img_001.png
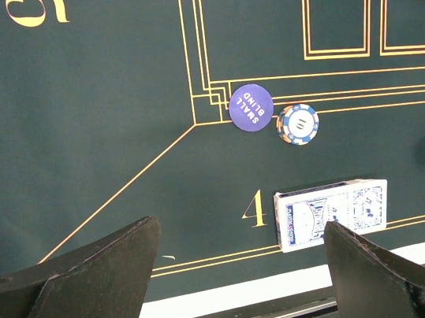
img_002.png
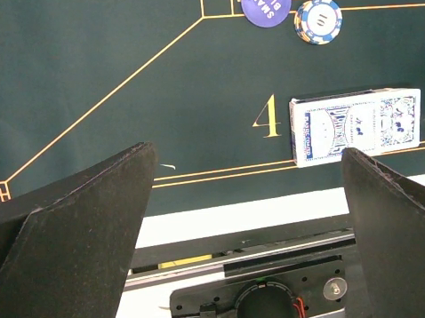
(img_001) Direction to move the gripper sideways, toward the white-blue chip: right.
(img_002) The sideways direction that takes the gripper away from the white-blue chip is left.
